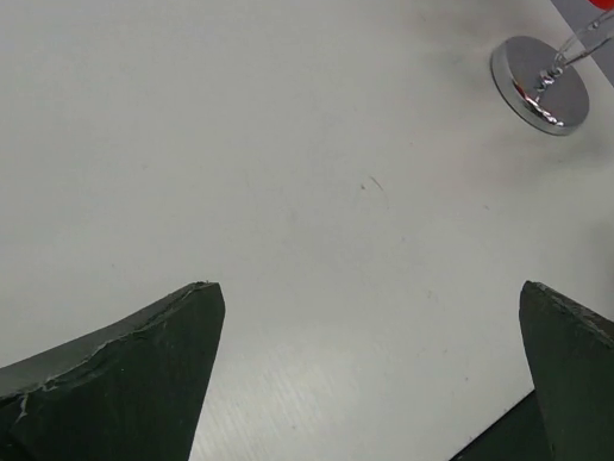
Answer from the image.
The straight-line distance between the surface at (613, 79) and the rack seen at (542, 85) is 9.2in.
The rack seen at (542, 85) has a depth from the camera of 24.4in.
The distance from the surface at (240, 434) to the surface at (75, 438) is 11.3in.
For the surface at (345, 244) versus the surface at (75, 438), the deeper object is the surface at (345, 244).
